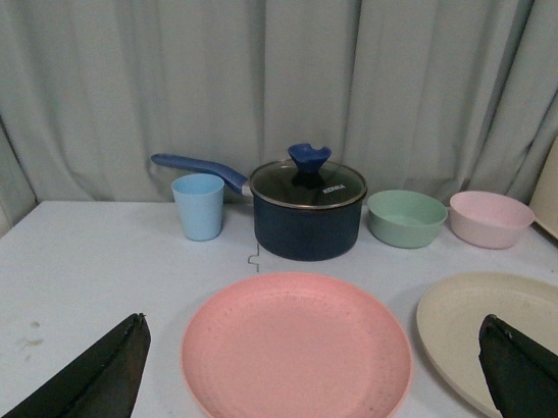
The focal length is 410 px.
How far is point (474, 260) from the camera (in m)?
0.582
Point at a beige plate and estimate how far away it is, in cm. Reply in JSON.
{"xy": [548, 313], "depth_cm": 46.9}
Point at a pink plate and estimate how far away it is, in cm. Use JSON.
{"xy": [296, 359], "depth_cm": 42.6}
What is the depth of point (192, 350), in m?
0.417
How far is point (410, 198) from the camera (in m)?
0.669
